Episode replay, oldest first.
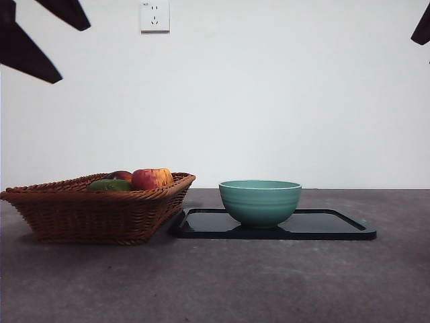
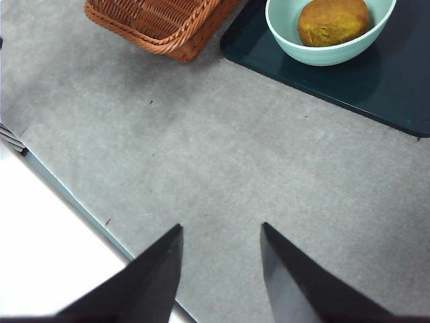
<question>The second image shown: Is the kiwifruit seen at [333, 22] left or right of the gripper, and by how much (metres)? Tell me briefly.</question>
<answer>0.111 metres to the right or so.</answer>
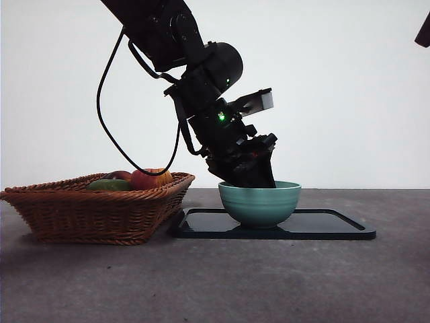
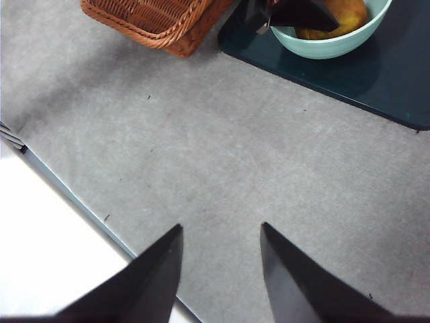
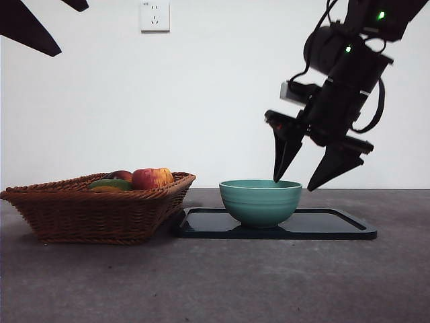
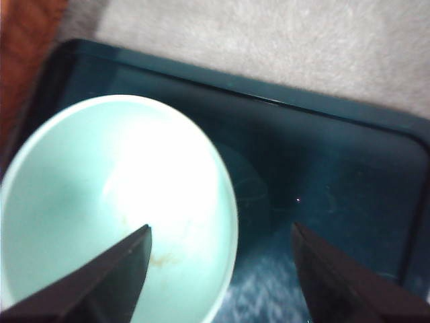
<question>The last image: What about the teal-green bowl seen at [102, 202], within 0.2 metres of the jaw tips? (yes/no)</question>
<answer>yes</answer>
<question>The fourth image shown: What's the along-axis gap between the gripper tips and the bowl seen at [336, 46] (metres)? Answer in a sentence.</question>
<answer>It's 0.198 metres.</answer>
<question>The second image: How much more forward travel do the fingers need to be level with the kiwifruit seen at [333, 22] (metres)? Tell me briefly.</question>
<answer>Looks like 0.224 metres.</answer>
